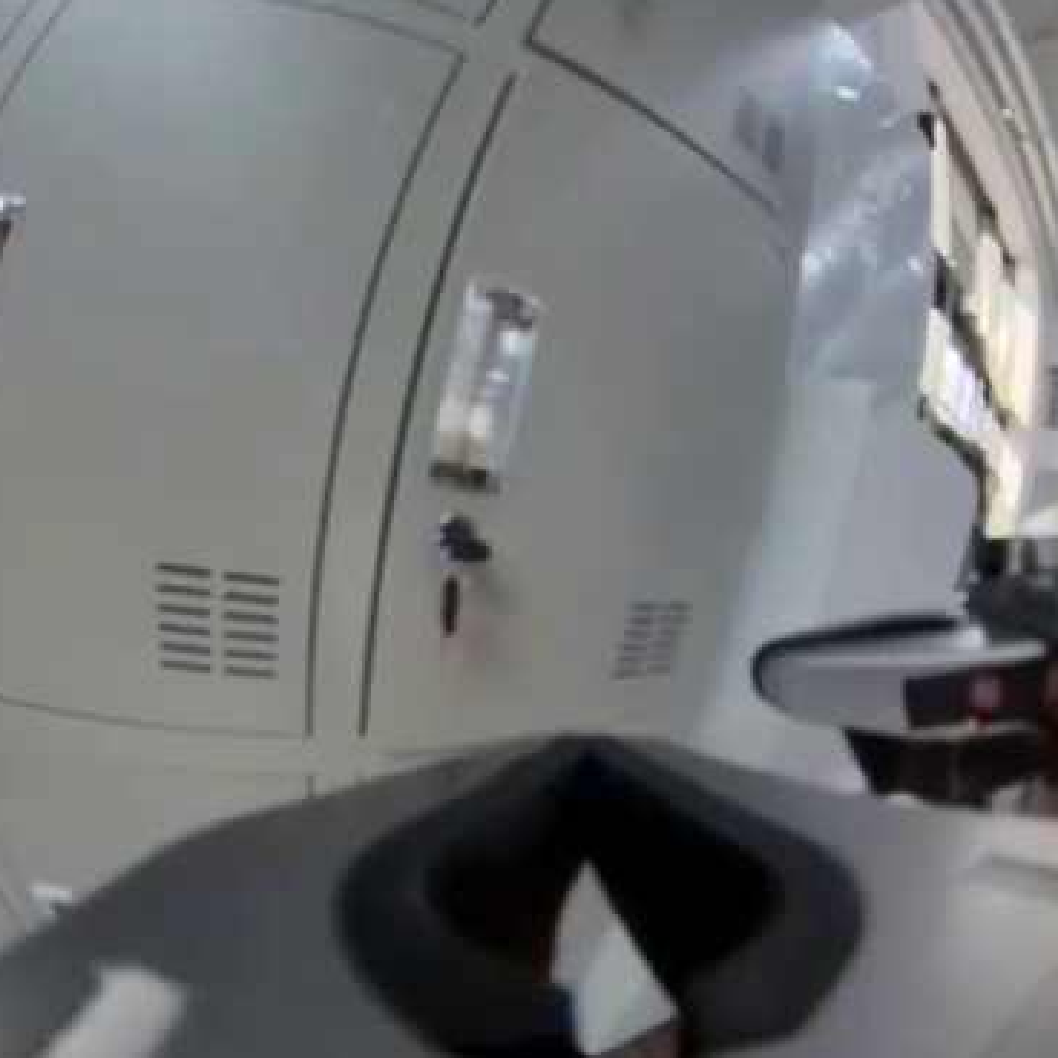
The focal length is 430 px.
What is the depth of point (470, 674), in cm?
26.0
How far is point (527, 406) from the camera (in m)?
0.241
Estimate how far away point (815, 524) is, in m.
0.375
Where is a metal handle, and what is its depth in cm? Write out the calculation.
Location: (484, 389)
Edges: (447, 378), (525, 396)
Size in pixels = sqrt((525 - 447)**2 + (396 - 378)**2) = 80 px
Physical size ~ 4.4 cm
Depth = focal length * physical size / size in pixels = 430 * 4.4 / 80 = 23.7 cm
